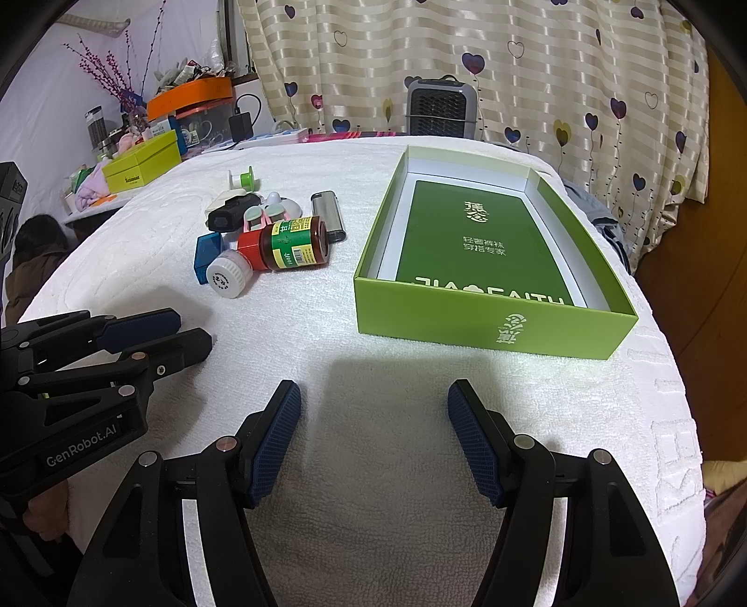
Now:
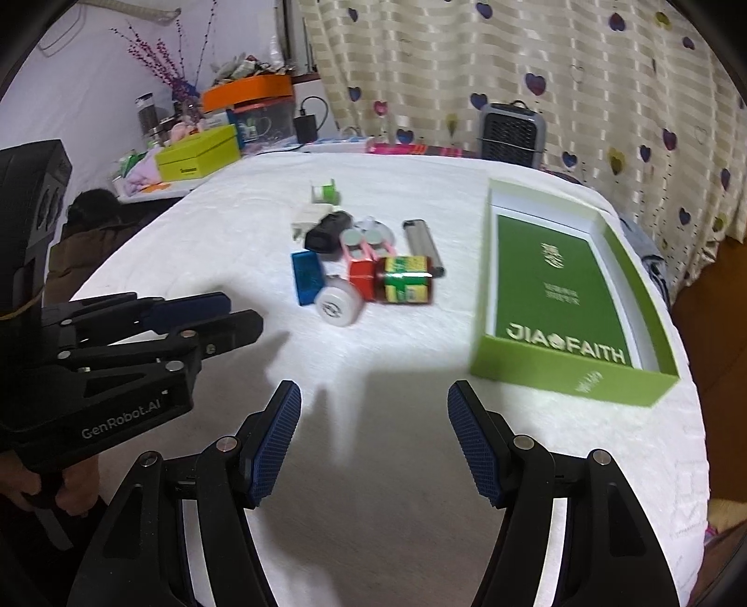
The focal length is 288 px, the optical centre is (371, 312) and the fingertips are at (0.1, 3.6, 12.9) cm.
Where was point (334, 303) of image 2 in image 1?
[221, 273]
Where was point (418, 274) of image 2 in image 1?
[302, 233]
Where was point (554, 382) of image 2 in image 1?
[468, 333]
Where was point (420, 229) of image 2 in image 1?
[326, 200]
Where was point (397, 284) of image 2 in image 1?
[282, 246]
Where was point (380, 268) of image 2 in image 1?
[267, 234]
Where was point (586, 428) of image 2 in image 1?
[518, 388]
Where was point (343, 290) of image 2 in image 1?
[231, 259]
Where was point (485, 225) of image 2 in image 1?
[391, 185]
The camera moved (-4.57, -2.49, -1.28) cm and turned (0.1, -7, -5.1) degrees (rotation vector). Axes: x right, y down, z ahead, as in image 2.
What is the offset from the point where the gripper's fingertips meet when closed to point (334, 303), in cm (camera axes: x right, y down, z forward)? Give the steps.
Same point in image 1: (221, 273)
Lens distortion: too large to triangulate
Depth by eye ≈ 18.0 cm
Right of the camera = (x - centre x) · depth / focal length = (334 - 371) · 18.0 / 288 = -2.3 cm
Down from the camera = (y - centre y) · depth / focal length = (303 - 312) · 18.0 / 288 = -0.6 cm
Offset = (right, down, depth) - fingertips = (-2.3, -0.6, 18.0) - (0.1, 3.6, 12.9) = (-2.4, -4.2, 5.1) cm
Between the fingers? no
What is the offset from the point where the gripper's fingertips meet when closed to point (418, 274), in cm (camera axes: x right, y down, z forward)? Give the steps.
Same point in image 1: (302, 233)
Lens distortion: small
Corrected for the turn = (302, 233) rotated by (-0.1, 7, 5.1) degrees = (345, 231)
Shift in x = 345 - 418 = -73 px
Pixels from centre = 345 - 371 = -26 px
Depth = (focal length · move right - pixels from centre · move ahead) / shift = (288 · (-4.57) - (-26) · (-1.28)) / (-73) = (-1316.16 - 33.28) / (-73) = -1349.44 / (-73) = 18.5 cm
Right of the camera = (x - centre x) · depth / focal length = (418 - 371) · 18.5 / 288 = 3.0 cm
Down from the camera = (y - centre y) · depth / focal length = (274 - 312) · 18.5 / 288 = -2.4 cm
Offset = (right, down, depth) - fingertips = (3.0, -2.4, 18.5) - (0.1, 3.6, 12.9) = (2.9, -6.0, 5.6) cm
Between the fingers? no
